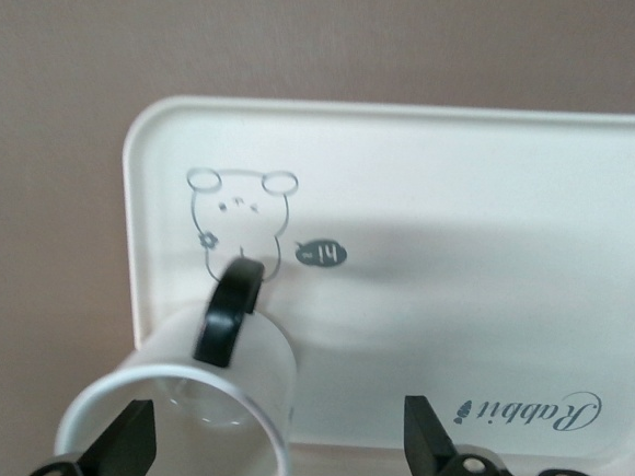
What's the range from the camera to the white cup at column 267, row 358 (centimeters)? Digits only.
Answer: 20.0
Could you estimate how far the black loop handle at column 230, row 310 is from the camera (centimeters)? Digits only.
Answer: 17.1
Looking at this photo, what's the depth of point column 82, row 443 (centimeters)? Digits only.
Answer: 17.5
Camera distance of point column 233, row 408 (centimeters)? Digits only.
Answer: 24.7
